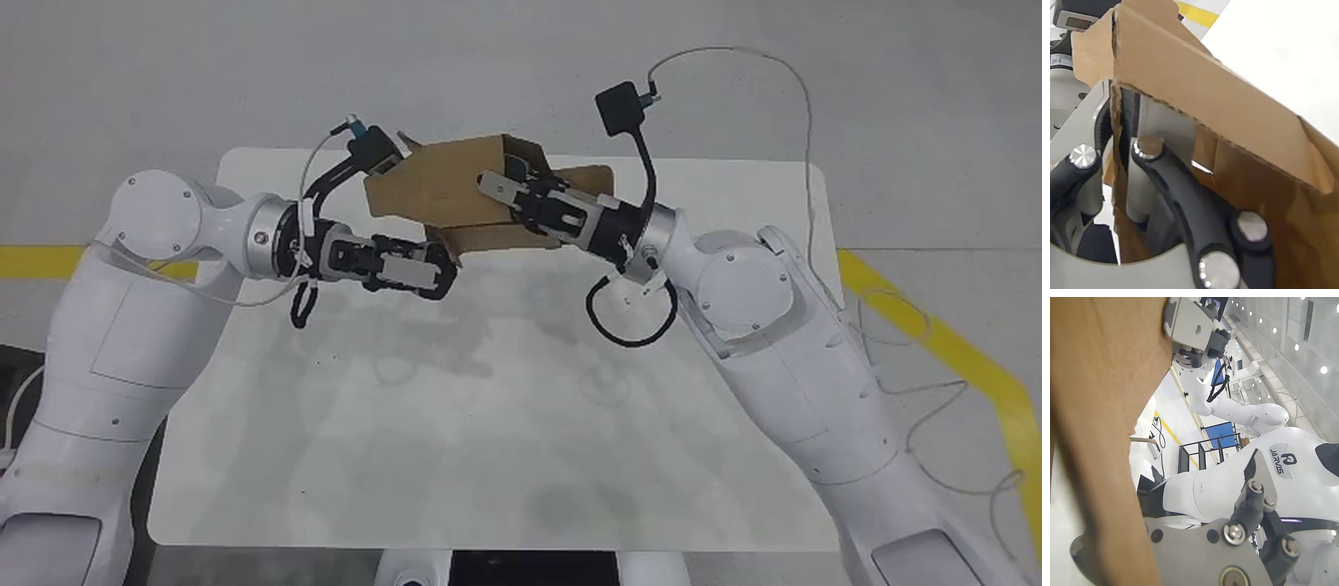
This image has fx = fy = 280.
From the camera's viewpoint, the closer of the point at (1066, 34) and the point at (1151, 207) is the point at (1151, 207).
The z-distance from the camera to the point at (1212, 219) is 2.9 inches.
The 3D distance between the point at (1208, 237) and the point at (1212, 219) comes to 0.2 inches.
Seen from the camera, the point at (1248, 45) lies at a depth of 20.1 inches.
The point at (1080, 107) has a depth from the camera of 4.0 inches.
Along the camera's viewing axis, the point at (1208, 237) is 2.8 inches out.
